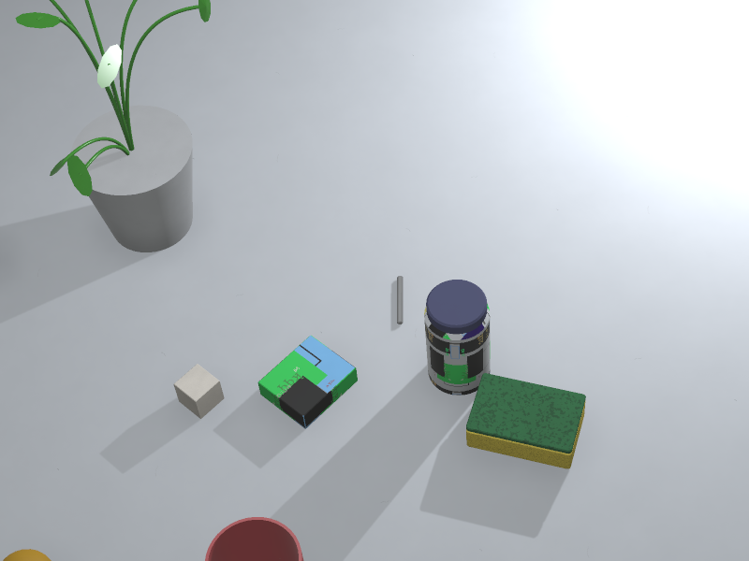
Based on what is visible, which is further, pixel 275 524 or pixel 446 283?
pixel 446 283

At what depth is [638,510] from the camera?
4.844ft

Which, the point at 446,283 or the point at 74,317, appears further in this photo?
the point at 74,317

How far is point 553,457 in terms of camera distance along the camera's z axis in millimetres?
1500

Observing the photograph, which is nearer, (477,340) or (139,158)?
(477,340)

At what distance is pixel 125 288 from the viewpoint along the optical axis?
5.583 feet

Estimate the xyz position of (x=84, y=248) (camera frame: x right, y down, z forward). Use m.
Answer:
(-0.349, -0.039, 1.745)

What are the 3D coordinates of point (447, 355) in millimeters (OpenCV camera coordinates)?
(76, 79, 1515)

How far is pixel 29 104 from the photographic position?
6.251ft

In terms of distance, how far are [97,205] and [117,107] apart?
125 mm

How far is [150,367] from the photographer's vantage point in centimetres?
162.8

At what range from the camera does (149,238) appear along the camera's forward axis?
1706 mm

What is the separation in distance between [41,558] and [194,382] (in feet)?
0.824

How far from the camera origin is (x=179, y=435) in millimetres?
1570

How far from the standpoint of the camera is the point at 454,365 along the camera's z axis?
1526 millimetres

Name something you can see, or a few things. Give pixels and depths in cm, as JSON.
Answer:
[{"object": "box", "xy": [308, 381], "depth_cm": 157.1}, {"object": "sponge", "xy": [525, 421], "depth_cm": 150.7}]

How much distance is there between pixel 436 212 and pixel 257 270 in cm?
22.8

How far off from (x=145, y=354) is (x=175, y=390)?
0.082m
